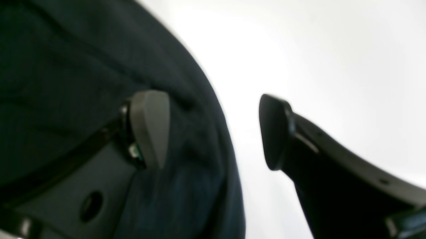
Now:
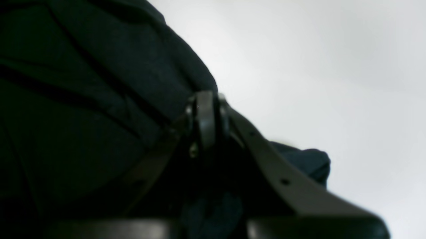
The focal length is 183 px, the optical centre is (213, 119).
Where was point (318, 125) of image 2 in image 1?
[257, 170]
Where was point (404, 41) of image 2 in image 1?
[335, 93]
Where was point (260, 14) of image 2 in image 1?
[213, 63]
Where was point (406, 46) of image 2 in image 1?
[336, 98]
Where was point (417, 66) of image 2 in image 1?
[344, 117]
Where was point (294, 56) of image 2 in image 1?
[240, 105]
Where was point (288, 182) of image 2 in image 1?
on the gripper
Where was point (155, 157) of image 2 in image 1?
on the gripper
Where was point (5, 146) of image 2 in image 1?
out of view
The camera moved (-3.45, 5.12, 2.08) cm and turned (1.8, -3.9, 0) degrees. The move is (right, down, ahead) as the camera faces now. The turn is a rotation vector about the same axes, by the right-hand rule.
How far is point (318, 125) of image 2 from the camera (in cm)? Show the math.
Match in image 1: (257, 170)
Lens distortion: small
Without the rotation = (257, 170) rotated by (-1.8, 3.9, 0) degrees = (271, 177)
Shift in y = 177 − 125 = 52 px
Pixels from centre = 177 − 119 = 58 px
Depth = (focal length × move down − pixels from centre × move ahead) ÷ shift = (183 × 5.12 − 58 × 2.08) ÷ 52 = (936.96 − 120.64) ÷ 52 = 816.32 ÷ 52 = 15.7 cm
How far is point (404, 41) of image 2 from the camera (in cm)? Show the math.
Match in image 1: (335, 93)
Lens distortion: small
Without the rotation = (335, 93) rotated by (-1.8, 3.9, 0) degrees = (353, 98)
Shift in y = 98 − 41 = 57 px
Pixels from centre = 98 − 119 = -21 px
Depth = (focal length × move down − pixels from centre × move ahead) ÷ shift = (183 × 5.12 − (-21) × 2.08) ÷ 57 = (936.96 − (-43.68)) ÷ 57 = 980.64 ÷ 57 = 17.2 cm
